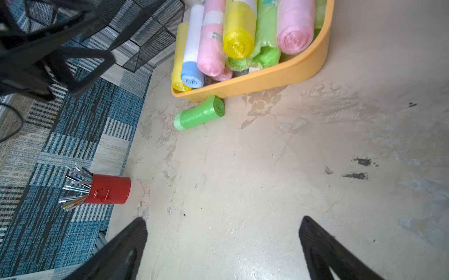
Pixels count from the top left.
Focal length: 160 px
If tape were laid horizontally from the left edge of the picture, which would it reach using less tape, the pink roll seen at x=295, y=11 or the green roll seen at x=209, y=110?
the green roll
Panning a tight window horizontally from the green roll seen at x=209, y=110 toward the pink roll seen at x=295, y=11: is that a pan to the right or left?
right
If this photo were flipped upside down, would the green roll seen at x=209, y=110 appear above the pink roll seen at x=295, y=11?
yes
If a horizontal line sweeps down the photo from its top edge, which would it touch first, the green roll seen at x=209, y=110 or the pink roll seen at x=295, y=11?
the pink roll
